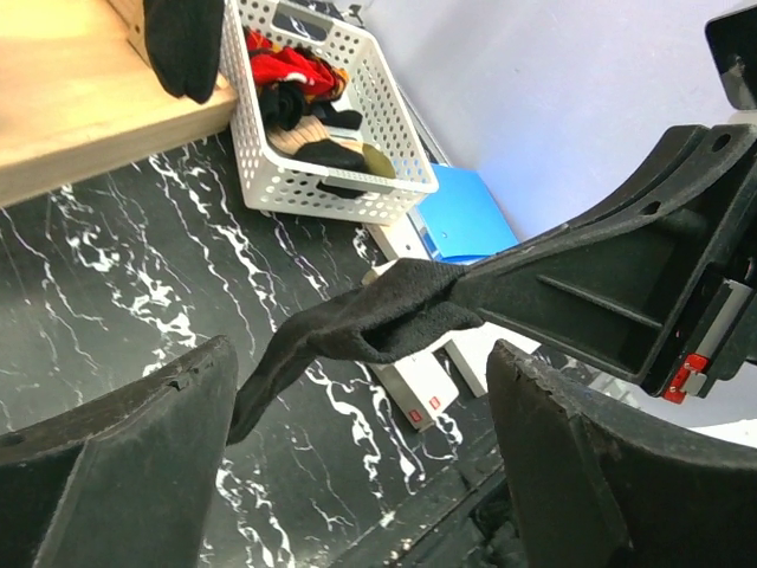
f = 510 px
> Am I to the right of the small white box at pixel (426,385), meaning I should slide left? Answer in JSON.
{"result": false}
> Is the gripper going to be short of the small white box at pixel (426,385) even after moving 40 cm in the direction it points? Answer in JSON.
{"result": false}
